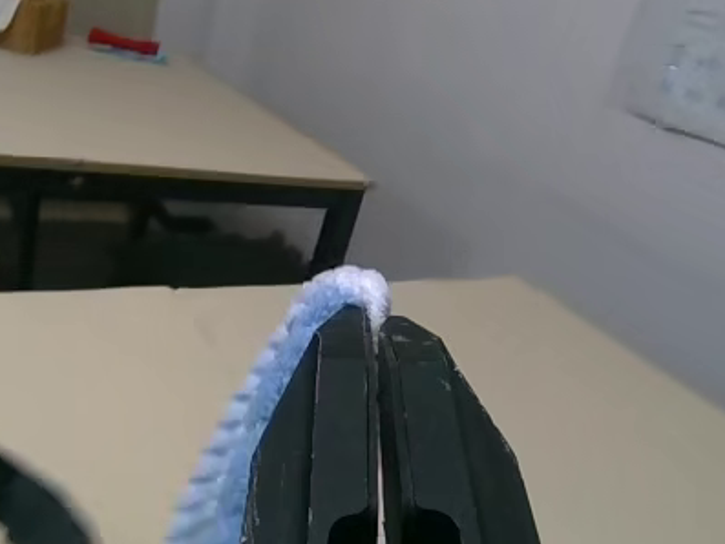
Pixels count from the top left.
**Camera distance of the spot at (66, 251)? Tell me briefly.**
The spot at (66, 251) has a depth from the camera of 175.7 centimeters.

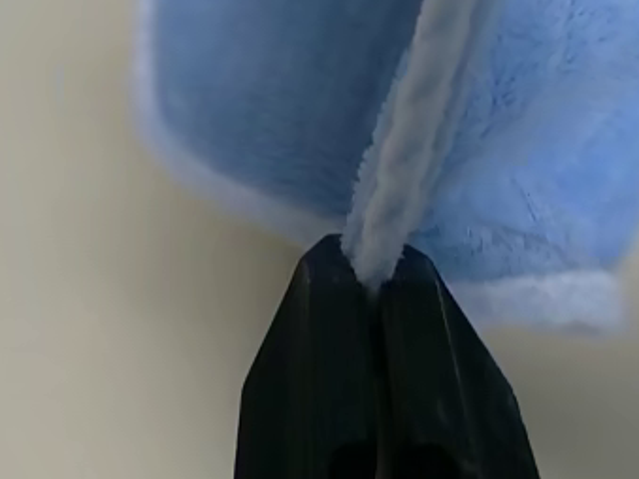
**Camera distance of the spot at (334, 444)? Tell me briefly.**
The spot at (334, 444) has a depth from the camera of 7.6 centimeters.

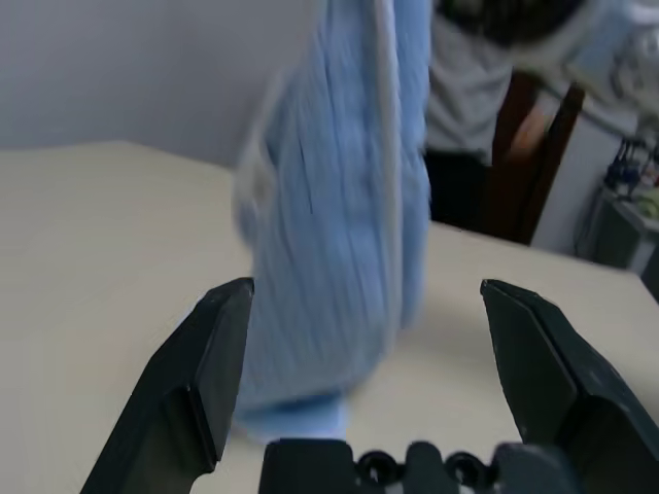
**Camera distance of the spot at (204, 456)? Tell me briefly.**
The spot at (204, 456) has a depth from the camera of 8.6 centimeters.

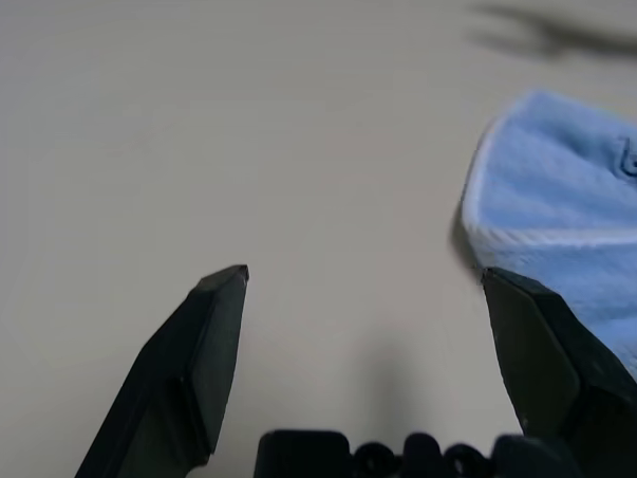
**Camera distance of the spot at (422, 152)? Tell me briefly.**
The spot at (422, 152) has a depth from the camera of 30.4 centimeters.

